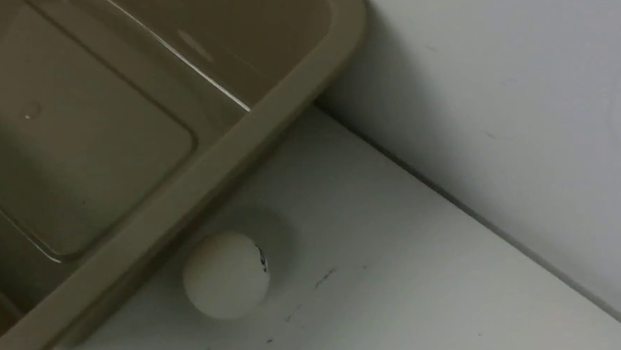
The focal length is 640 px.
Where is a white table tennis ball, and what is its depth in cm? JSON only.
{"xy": [226, 270], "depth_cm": 29.1}
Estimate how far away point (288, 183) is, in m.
0.347
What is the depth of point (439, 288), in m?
0.321
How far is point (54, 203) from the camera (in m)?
0.343
